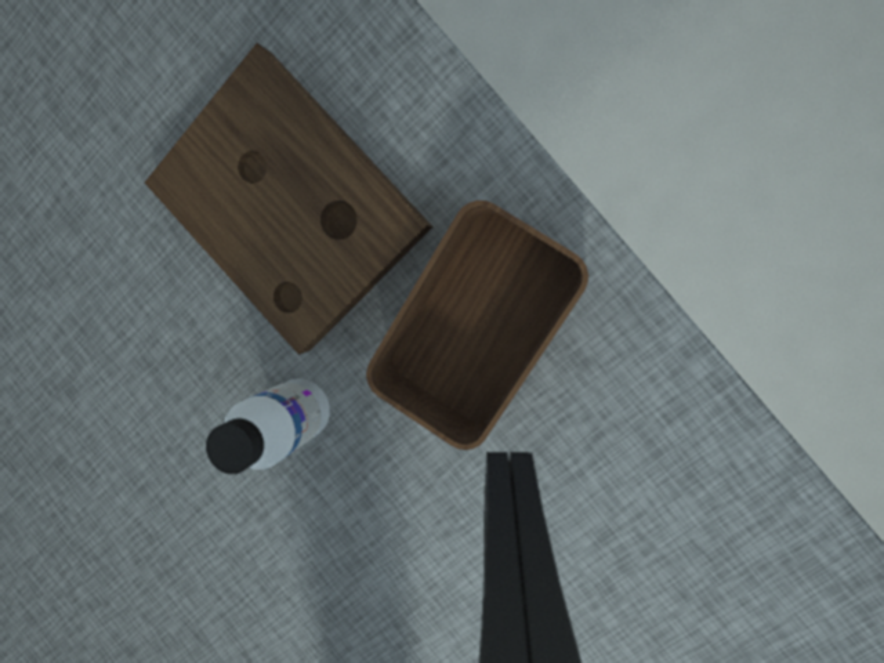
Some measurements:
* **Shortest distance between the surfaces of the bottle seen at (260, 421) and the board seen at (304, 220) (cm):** 2.1 cm
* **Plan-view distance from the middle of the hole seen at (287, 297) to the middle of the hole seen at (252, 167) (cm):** 8.9 cm
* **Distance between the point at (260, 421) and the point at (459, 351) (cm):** 13.4 cm
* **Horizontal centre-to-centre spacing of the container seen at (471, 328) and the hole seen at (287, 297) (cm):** 13.2 cm
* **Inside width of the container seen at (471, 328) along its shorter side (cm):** 7.7 cm
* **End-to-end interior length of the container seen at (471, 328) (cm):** 12.6 cm
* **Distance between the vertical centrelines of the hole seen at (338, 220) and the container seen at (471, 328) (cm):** 11.4 cm
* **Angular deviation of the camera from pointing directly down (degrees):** 14°
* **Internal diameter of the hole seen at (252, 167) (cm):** 2.1 cm
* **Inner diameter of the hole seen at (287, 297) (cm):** 2.1 cm
